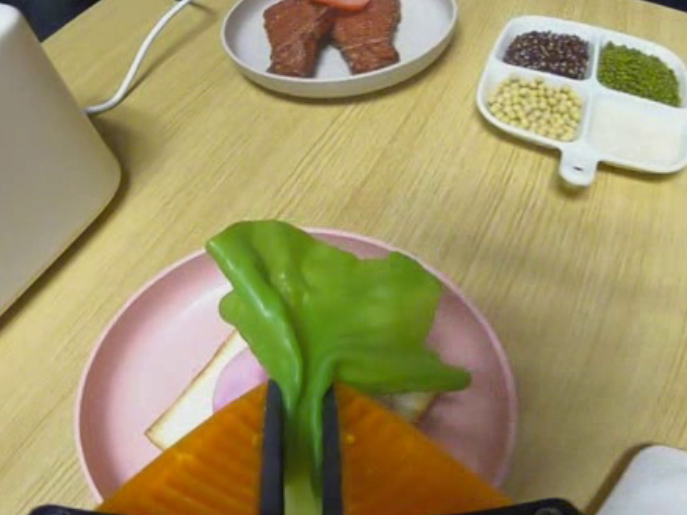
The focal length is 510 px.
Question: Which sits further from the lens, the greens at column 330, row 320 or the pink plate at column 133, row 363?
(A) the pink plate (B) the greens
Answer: A

